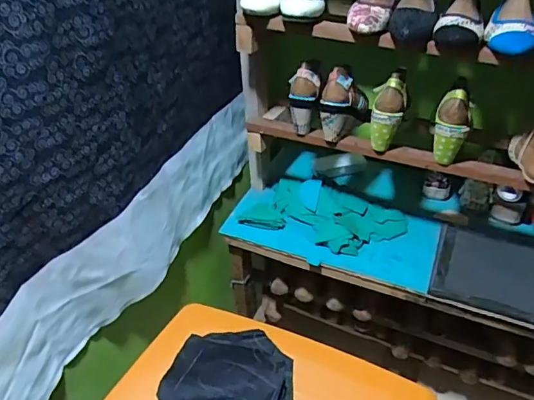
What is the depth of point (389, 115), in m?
0.97
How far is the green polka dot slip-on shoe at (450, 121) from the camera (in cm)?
95.3
